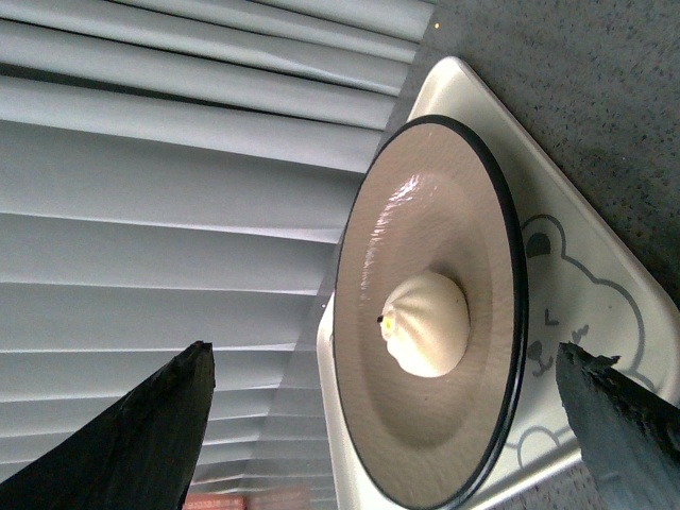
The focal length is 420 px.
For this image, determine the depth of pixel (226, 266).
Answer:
0.572 m
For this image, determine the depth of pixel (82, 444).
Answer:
0.065 m
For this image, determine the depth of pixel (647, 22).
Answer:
0.183 m
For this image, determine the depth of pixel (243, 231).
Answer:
0.514 m
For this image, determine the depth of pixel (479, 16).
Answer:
0.309 m
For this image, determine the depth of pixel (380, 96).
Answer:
0.423 m
